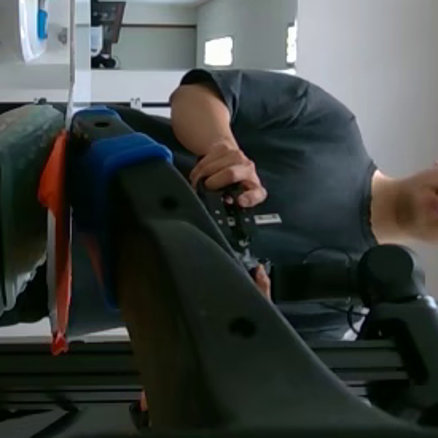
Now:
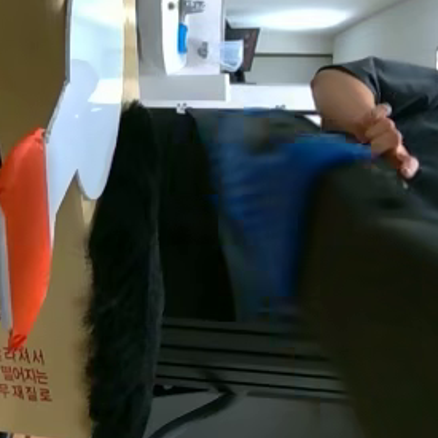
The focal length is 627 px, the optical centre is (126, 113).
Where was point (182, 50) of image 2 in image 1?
[42, 36]
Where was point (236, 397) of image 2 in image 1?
[82, 412]
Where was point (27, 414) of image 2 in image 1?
out of view
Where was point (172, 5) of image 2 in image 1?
out of view
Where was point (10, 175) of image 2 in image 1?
out of view
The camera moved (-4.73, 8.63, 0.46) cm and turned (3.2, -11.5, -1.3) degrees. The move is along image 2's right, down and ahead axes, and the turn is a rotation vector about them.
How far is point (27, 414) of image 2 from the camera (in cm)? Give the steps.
Same point in image 1: out of view, so can't triangulate
Estimated depth: about 19.6 cm
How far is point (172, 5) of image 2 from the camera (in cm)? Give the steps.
Same point in image 1: out of view, so can't triangulate
Estimated depth: about 242.6 cm
